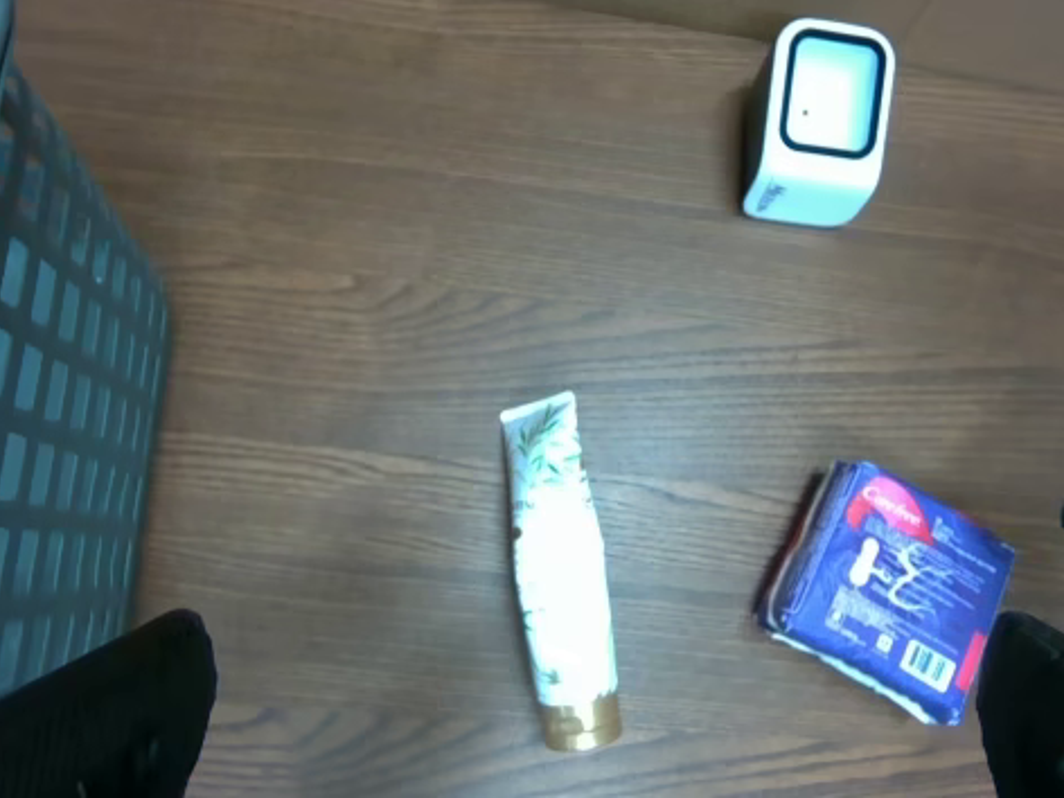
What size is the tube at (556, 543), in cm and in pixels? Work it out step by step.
Real size ≈ 20.9 cm
Edges: (541, 402), (580, 749)
Apparent size = sqrt((580 - 541)^2 + (749 - 402)^2) = 349 px
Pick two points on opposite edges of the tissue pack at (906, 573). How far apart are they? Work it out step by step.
Real size ≈ 12.5 cm
Edges: (849, 674), (944, 506)
Apparent size = sqrt((944 - 849)^2 + (674 - 506)^2) = 193 px
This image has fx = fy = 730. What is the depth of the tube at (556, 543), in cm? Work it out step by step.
Distance from the camera = focal length * real size / apparent size = 730 * 20.9 / 349 = 43.7 cm
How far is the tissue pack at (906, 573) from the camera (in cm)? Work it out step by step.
Distance from the camera = focal length * real size / apparent size = 730 * 12.5 / 193 = 47.3 cm
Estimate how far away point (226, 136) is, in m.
0.519
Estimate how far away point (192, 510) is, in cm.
46.0
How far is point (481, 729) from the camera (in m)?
0.457
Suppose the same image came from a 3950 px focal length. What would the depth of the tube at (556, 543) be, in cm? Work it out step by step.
Distance from the camera = focal length * real size / apparent size = 3950 * 20.9 / 349 = 236.5 cm
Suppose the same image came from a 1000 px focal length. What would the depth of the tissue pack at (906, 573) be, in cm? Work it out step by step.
Distance from the camera = focal length * real size / apparent size = 1000 * 12.5 / 193 = 64.8 cm
